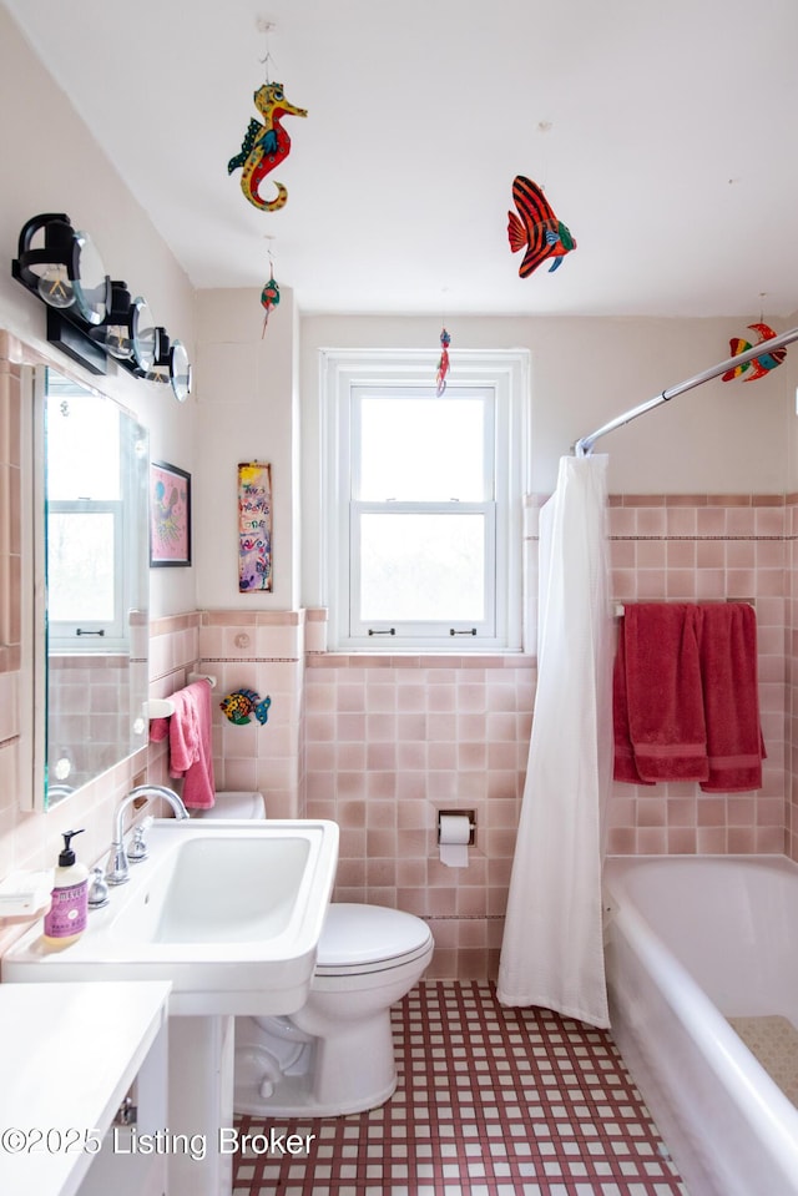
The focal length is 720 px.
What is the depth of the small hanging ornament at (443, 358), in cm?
230.4
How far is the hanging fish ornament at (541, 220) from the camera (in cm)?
128.7
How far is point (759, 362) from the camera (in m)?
2.223
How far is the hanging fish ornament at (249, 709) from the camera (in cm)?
223.2
